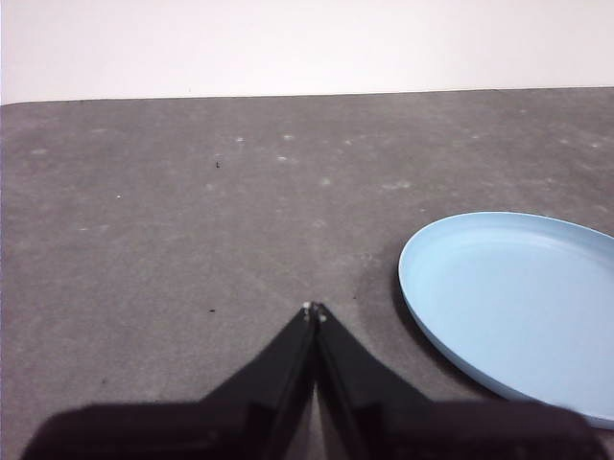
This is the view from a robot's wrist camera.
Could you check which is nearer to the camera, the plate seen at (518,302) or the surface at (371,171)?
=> The plate seen at (518,302), I think.
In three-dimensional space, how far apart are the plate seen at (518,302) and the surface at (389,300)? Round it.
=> Just about 9 centimetres.
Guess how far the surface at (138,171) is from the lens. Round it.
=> It's 49 centimetres away.
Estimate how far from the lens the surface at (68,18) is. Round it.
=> It's roughly 64 centimetres from the lens.
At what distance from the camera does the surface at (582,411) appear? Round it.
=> About 24 centimetres from the camera.
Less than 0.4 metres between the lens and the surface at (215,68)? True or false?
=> false
